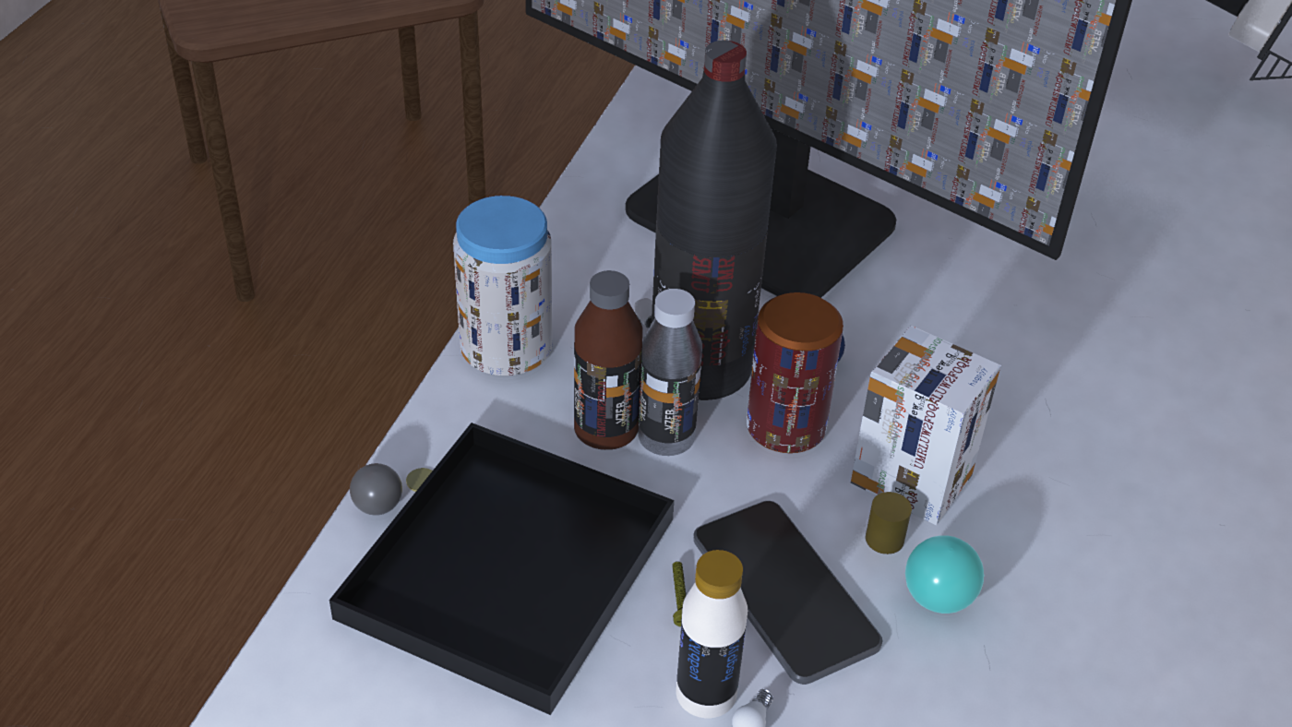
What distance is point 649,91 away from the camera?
64.53 inches

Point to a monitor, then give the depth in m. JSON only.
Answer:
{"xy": [888, 108], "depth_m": 1.314}

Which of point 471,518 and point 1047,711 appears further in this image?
point 471,518

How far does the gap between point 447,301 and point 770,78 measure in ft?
3.775

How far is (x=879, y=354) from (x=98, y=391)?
1354mm

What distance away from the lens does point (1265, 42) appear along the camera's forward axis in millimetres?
1596

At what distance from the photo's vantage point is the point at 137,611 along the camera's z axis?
6.530 ft

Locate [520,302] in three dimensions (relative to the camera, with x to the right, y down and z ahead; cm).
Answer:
(-10.1, -4.9, 126.2)

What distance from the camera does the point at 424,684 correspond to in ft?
3.594

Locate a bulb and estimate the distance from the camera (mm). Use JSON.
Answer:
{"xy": [753, 710], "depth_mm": 1062}

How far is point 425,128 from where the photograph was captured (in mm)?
2773

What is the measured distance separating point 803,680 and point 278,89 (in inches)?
80.45

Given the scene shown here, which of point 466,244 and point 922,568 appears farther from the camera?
point 466,244

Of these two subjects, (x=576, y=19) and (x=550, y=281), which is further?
(x=576, y=19)

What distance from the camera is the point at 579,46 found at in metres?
2.984

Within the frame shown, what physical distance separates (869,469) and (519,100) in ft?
5.791

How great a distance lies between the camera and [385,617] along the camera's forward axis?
1.132 m

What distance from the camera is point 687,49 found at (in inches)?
56.09

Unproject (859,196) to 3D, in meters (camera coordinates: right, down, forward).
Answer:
(0.205, -0.160, 1.504)
